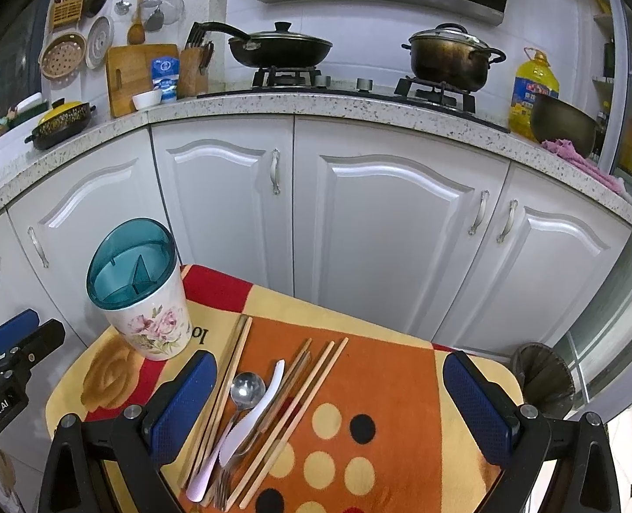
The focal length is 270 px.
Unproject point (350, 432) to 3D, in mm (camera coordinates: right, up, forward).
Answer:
(34, -179, 232)

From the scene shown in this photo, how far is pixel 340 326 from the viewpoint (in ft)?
1.137

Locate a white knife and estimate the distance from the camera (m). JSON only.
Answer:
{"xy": [240, 435], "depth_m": 0.199}

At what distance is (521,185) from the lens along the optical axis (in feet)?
1.359

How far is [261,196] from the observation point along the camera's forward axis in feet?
2.100

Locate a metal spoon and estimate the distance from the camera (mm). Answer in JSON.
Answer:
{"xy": [247, 389], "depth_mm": 252}

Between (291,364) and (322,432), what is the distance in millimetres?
89

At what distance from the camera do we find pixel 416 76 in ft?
1.928

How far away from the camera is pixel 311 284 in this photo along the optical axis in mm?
766

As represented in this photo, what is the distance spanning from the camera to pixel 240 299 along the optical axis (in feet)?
1.255

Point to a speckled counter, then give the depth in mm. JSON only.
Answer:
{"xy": [323, 103], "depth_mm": 445}

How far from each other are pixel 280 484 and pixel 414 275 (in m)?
0.553

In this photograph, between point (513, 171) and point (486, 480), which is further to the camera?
point (513, 171)

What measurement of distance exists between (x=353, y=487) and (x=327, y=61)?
119.6 cm

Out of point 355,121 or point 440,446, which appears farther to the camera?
point 355,121

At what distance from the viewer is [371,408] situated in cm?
25.4

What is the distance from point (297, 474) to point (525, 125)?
3.412 ft

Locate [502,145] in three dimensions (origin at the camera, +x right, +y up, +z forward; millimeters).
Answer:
(334, 210, 372)

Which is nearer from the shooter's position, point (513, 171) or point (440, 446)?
point (440, 446)

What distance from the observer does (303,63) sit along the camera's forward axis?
0.642 m
